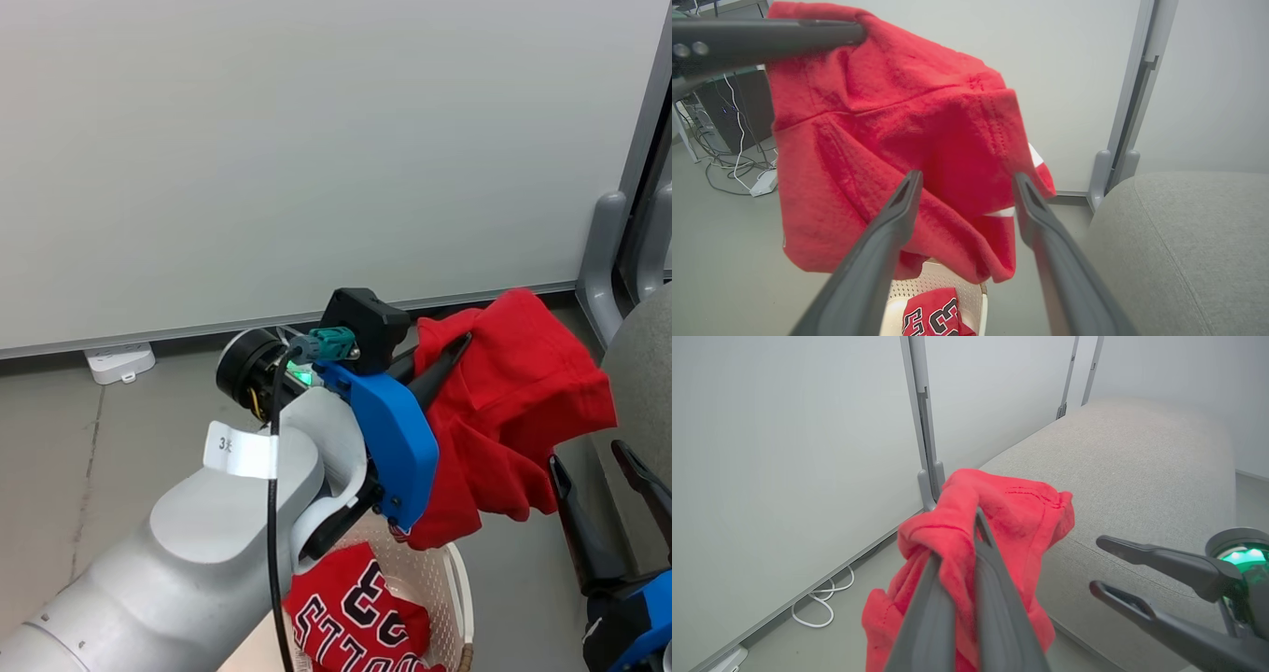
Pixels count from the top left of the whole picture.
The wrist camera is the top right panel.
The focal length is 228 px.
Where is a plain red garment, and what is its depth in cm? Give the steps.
Pixel: (896, 131)
Edges: (774, 136), (1030, 150)
Span in pixels = √((1030 - 774)² + (150 - 136)²) = 256 px
Physical span ≈ 13.2 cm
Depth = focal length × physical span / span in pixels = 228 × 13.2 / 256 = 11.8 cm
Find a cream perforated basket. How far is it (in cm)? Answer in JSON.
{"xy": [933, 279], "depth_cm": 52.6}
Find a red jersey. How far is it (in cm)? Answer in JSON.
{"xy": [933, 315], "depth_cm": 47.2}
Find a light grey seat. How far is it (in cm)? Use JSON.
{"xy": [1185, 242], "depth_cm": 27.0}
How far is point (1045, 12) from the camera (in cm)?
52.2
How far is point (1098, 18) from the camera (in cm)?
50.9
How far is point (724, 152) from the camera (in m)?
1.391
